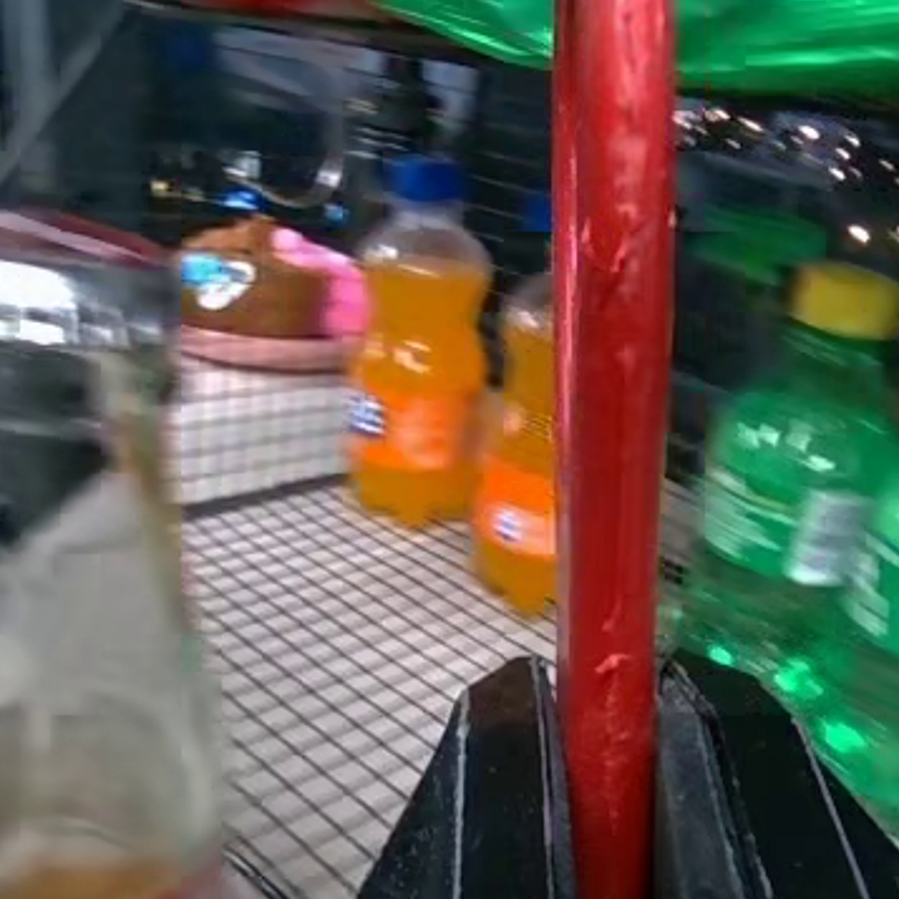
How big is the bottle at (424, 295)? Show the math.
Real size ≈ 16.0 cm
Opposite edges: (409, 525), (433, 160)
Size in the image = sqrt((433 - 409)^2 + (525 - 160)^2) = 366 px
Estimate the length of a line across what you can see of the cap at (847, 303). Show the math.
Real size ≈ 1.9 cm
Opposite edges: (841, 333), (854, 269)
Size in the image = sqrt((854 - 841)^2 + (333 - 269)^2) = 65 px
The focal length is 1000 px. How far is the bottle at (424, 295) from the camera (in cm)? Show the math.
Depth = focal length * real size / size in the image = 1000 * 16.0 / 366 = 43.7 cm
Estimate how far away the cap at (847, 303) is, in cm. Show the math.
Depth = focal length * real size / size in the image = 1000 * 1.9 / 65 = 29.2 cm
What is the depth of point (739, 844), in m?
0.068
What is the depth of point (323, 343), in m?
0.660
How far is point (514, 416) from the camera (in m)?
0.380
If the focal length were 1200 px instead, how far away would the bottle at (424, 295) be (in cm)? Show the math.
Depth = focal length * real size / size in the image = 1200 * 16.0 / 366 = 52.5 cm
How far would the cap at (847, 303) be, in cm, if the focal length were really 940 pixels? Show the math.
Depth = focal length * real size / size in the image = 940 * 1.9 / 65 = 27.5 cm
